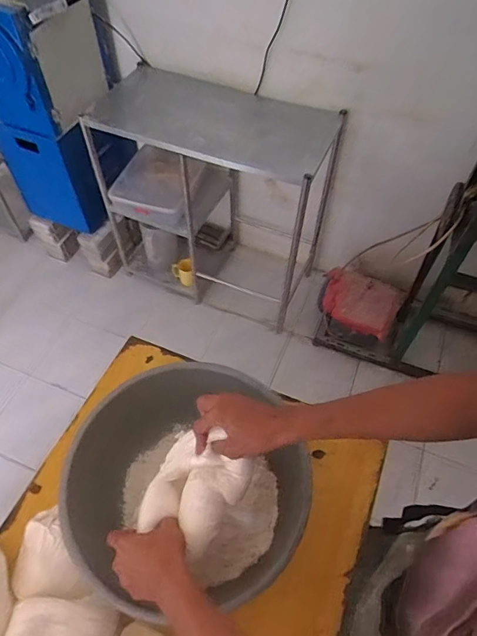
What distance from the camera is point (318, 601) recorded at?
0.715 m

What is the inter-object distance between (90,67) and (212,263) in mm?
1012

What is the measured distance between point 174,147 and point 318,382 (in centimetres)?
126.2

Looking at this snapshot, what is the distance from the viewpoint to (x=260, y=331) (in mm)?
1981

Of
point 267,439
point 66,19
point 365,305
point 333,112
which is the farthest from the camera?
point 365,305

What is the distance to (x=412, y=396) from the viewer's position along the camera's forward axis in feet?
1.732

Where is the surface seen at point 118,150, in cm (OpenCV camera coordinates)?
(-46.3, -64.4, 169.5)

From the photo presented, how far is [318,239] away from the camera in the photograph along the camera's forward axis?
6.386 ft

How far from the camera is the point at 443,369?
186.1cm

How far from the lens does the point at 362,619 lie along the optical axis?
1.765 feet

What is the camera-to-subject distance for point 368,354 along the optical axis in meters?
1.808

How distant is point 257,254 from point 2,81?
1.220m

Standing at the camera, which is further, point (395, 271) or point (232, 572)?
point (395, 271)

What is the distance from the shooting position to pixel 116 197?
1.608 m

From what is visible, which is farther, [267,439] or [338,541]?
[338,541]

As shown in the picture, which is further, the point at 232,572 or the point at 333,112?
the point at 333,112

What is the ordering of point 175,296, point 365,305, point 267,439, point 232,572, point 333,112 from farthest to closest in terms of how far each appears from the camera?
point 175,296 → point 365,305 → point 333,112 → point 232,572 → point 267,439

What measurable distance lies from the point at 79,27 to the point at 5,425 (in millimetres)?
1351

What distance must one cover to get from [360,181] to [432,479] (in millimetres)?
1115

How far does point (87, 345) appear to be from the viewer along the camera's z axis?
1.864 m

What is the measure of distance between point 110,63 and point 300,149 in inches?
29.35

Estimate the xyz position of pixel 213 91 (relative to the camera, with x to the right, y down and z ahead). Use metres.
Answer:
(-0.086, -0.776, 1.508)

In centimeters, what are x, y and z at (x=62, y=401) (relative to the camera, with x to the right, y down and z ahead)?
(-66.7, 31.5, 166.8)
